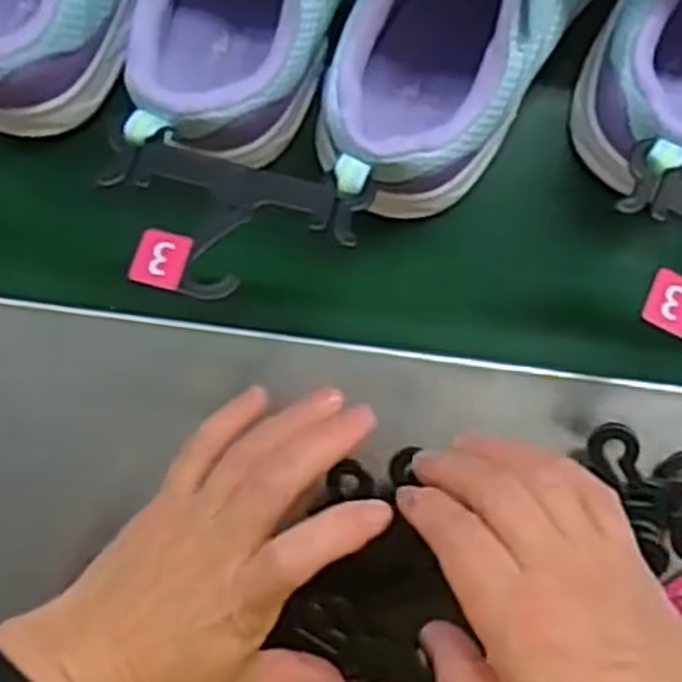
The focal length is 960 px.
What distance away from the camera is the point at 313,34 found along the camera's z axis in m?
0.397

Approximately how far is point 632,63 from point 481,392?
0.221 m

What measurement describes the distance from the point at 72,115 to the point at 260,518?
0.220m

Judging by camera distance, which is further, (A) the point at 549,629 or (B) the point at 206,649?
(B) the point at 206,649

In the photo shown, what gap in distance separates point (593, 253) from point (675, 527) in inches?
5.14

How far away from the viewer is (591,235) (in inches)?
17.57

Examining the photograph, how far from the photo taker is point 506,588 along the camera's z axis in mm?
313

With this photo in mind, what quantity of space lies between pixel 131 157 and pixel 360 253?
124mm

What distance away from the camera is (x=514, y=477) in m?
0.332

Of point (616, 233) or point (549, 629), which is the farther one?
point (616, 233)

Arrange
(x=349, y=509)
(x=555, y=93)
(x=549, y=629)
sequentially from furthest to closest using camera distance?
(x=555, y=93)
(x=349, y=509)
(x=549, y=629)

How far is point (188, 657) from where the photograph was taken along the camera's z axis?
1.136 ft

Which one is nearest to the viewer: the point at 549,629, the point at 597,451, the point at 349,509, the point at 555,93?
the point at 549,629

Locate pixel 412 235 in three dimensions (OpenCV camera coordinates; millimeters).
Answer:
(34, -50, 452)

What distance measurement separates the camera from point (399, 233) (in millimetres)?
450

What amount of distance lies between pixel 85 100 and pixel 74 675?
0.838ft

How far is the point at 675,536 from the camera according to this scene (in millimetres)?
403

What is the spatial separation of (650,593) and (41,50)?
0.318 m

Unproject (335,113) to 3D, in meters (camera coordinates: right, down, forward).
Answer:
(-0.002, -0.089, 0.375)

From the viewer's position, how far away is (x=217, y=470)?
369 millimetres

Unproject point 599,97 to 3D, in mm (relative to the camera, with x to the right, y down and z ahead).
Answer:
(112, -105, 413)

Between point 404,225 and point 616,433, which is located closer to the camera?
point 616,433

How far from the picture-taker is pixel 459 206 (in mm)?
449
